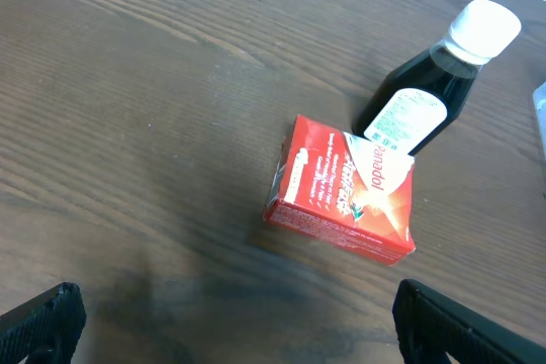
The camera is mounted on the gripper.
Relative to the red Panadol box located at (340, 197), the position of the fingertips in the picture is lower.
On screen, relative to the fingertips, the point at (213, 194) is higher.
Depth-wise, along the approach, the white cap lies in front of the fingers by 12.3 cm.
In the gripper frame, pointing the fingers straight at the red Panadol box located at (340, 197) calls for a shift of 6.6 cm right and 2.2 cm down.
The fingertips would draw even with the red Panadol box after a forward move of 10.0 cm.
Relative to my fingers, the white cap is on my right.
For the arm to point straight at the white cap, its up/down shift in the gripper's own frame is 7.1 cm up.
